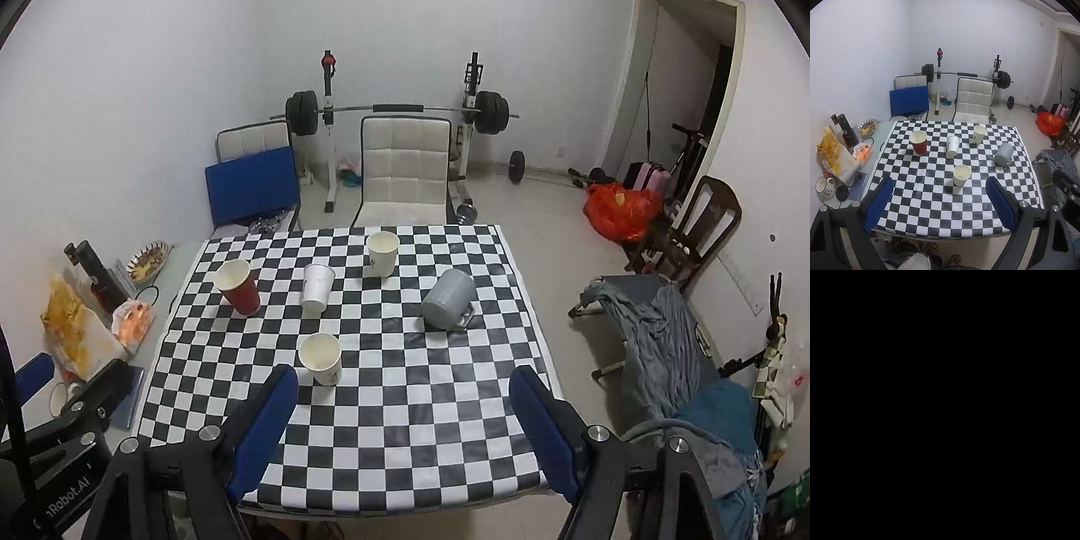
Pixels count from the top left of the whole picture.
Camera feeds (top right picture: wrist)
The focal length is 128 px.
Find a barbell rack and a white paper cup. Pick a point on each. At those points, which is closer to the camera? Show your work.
Barbell rack: at (964, 75), depth ≈ 188.9 cm
White paper cup: at (952, 146), depth ≈ 65.7 cm
Compare the depths: 65.7 < 188.9
Answer: white paper cup
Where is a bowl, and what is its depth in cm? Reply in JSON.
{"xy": [868, 126], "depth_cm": 85.2}
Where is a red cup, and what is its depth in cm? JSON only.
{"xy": [918, 142], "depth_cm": 62.6}
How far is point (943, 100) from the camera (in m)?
2.484
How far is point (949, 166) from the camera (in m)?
0.640
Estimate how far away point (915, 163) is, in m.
0.652
